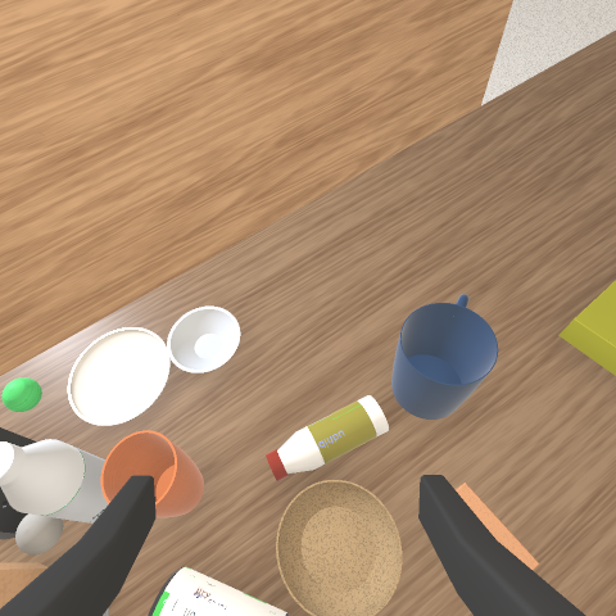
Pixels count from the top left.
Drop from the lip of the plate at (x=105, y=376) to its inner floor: 0.9 centimetres
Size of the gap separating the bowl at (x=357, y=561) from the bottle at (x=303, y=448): 1.6 centimetres
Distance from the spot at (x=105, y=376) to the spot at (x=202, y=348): 13.1 centimetres
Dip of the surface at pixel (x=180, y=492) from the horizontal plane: 88 degrees
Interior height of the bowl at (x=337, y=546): 3.0 centimetres
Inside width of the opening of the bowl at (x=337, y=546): 11.1 centimetres
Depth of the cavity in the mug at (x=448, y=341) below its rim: 11.0 centimetres
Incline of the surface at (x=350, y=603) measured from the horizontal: 44 degrees
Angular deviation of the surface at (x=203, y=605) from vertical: 54 degrees
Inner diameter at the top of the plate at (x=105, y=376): 12.8 centimetres
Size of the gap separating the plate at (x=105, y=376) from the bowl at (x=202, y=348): 1.0 centimetres
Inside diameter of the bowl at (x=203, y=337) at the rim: 8.7 centimetres
